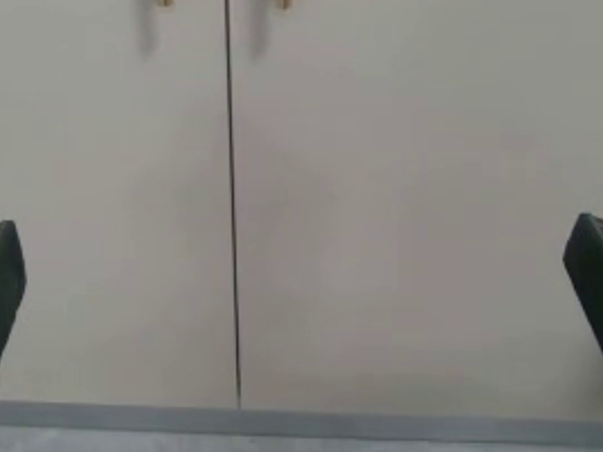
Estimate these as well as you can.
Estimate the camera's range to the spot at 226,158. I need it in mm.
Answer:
608 mm
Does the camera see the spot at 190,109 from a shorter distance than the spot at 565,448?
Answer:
Yes
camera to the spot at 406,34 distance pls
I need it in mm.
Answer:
550 mm
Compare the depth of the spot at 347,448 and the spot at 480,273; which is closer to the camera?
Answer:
The spot at 480,273
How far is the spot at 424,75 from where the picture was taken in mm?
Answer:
569 mm
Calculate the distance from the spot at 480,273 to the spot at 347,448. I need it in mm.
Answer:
305 mm
